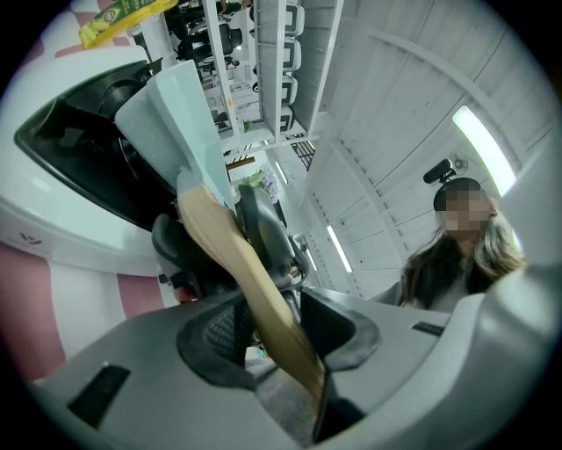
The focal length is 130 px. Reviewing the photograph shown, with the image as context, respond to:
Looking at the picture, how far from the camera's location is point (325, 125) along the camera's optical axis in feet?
6.40

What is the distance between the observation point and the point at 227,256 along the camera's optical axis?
8.9cm

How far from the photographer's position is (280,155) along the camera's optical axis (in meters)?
5.01

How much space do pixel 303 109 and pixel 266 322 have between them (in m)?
1.90

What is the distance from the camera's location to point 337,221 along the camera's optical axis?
11.450 feet

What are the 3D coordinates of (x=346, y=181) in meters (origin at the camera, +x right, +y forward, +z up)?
(1.396, 2.611, 0.931)

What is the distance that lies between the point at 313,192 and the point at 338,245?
1.96m

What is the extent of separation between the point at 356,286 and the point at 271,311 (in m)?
4.53

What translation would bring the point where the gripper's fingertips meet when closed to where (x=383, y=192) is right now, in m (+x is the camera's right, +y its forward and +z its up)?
(1.671, 1.735, 0.579)

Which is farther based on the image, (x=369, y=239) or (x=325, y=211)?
(x=325, y=211)

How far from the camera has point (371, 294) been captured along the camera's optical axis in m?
2.89

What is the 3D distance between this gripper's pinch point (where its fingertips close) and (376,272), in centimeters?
341.6

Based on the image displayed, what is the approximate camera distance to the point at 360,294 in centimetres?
338.1

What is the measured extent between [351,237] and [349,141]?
2201 mm

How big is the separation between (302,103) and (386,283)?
3530 mm

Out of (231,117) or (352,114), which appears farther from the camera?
(352,114)

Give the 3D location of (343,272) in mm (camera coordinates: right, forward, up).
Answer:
(1971, 3840, -1495)

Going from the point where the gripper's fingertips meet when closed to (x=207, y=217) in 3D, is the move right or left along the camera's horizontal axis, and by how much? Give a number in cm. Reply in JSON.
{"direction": "left", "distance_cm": 6.4}

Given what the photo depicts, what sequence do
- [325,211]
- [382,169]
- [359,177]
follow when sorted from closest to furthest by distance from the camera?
[382,169] → [359,177] → [325,211]

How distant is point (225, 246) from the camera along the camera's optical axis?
0.09m

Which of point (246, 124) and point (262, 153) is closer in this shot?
point (246, 124)

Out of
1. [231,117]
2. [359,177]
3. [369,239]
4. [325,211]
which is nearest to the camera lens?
[231,117]

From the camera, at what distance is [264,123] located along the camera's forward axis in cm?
151.8

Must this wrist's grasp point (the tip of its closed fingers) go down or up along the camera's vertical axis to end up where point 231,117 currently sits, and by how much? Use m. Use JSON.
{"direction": "up", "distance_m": 0.969}

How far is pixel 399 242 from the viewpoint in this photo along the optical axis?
1733 mm

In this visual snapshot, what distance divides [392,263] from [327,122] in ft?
9.32

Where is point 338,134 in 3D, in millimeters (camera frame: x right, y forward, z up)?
(1135, 2224, 1787)
